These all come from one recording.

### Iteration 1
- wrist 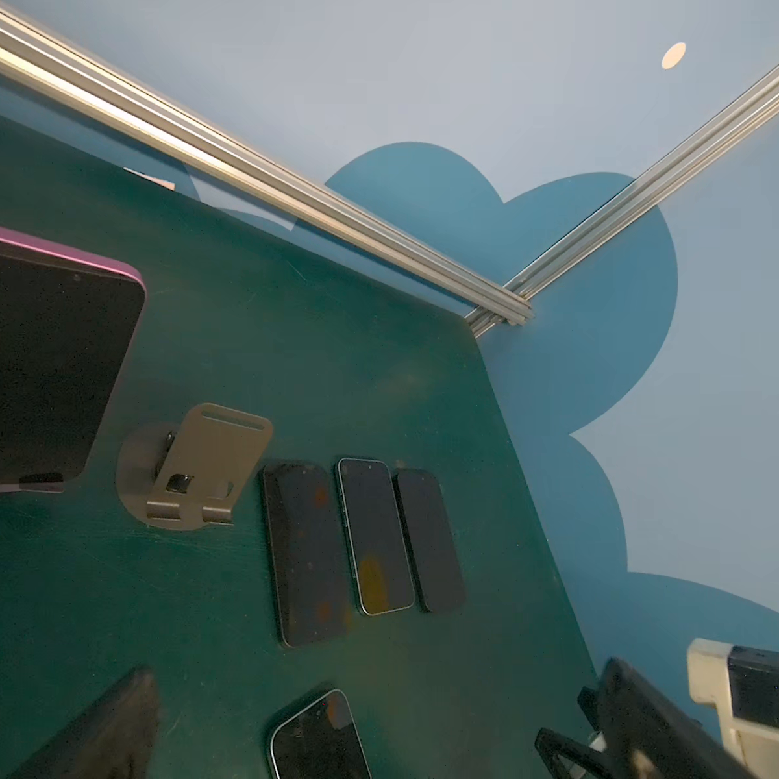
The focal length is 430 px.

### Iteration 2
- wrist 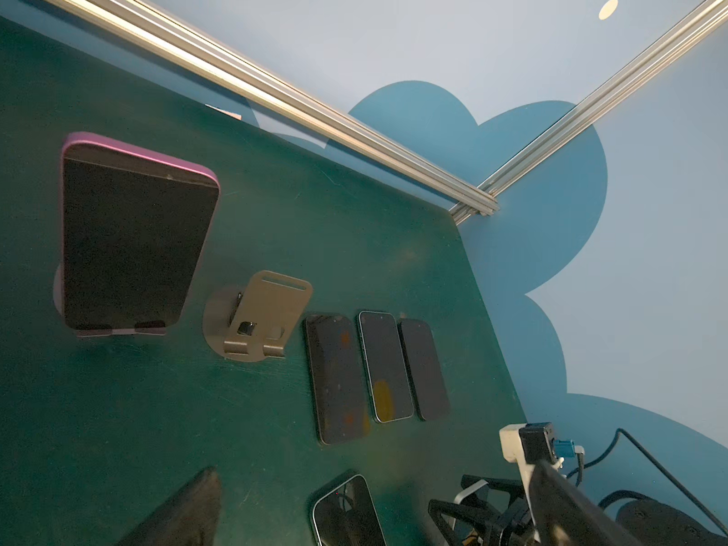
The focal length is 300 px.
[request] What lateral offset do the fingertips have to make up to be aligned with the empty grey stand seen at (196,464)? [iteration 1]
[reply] 11.3 centimeters left or so.

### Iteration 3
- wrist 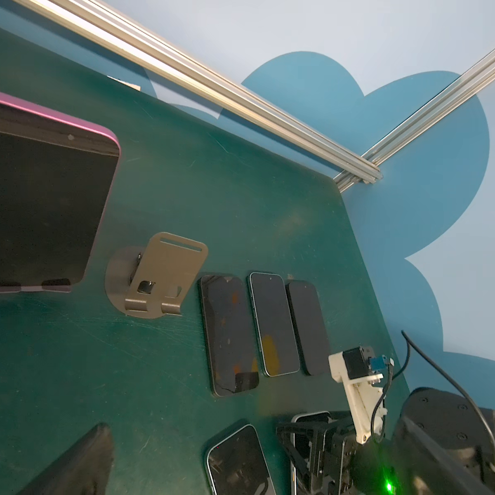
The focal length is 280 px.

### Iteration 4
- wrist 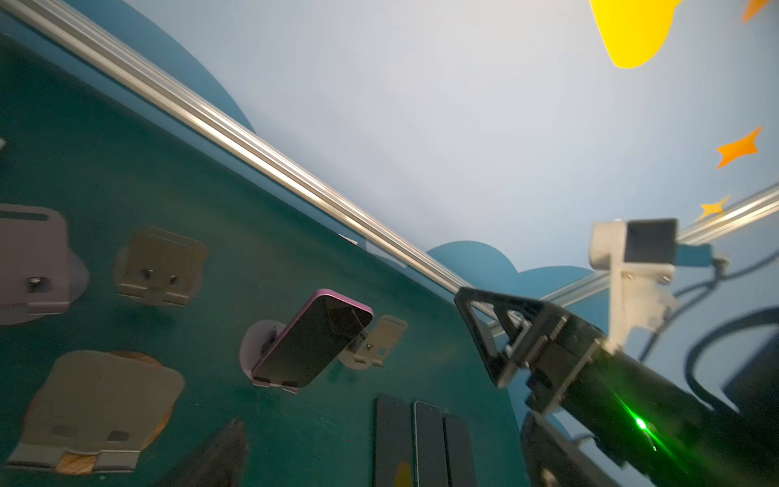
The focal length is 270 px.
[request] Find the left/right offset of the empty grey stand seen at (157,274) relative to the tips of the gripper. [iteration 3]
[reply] I'd say 8.7 centimeters left.
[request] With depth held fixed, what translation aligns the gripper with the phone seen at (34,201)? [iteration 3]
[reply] Just 13.3 centimeters left and 4.9 centimeters up.
